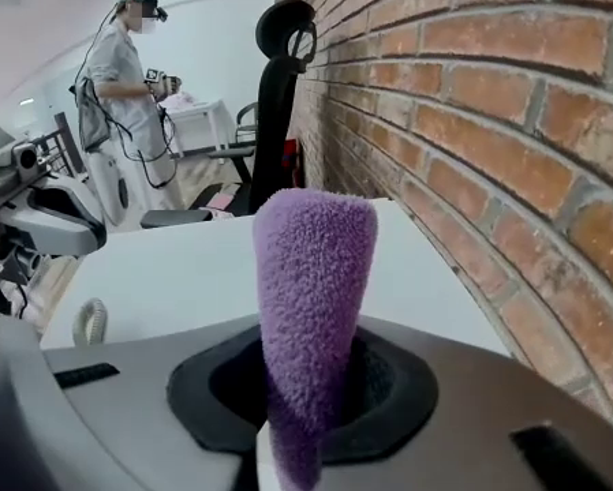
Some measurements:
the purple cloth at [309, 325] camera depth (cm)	6.5
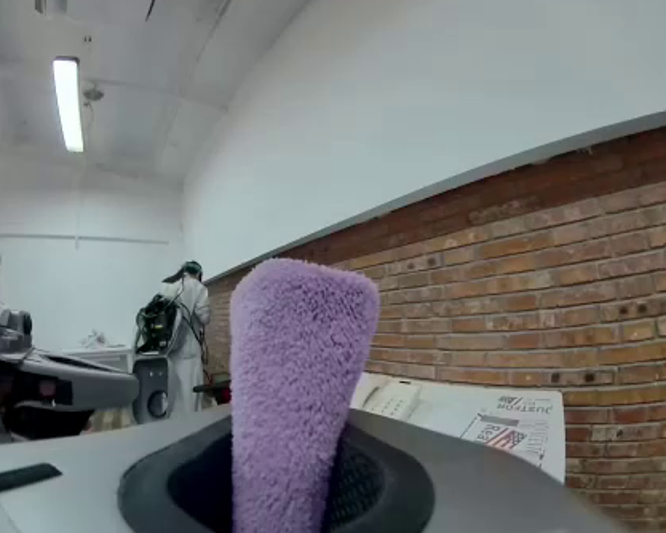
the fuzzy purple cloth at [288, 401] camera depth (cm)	5.6
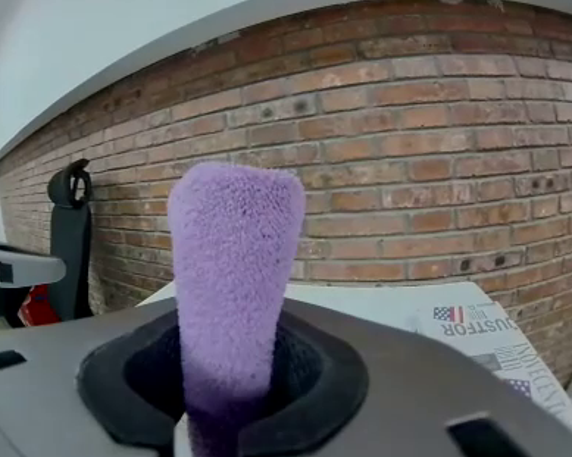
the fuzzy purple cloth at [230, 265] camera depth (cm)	6.3
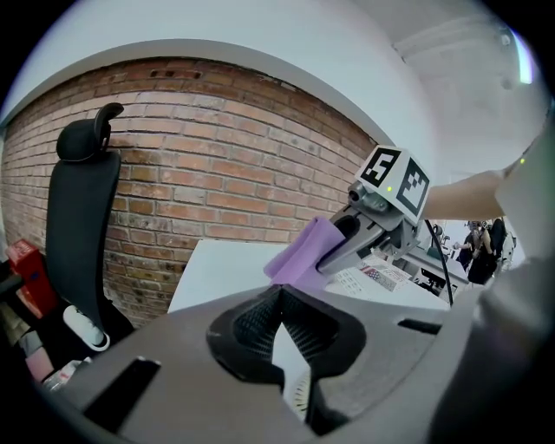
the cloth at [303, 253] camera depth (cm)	16.3
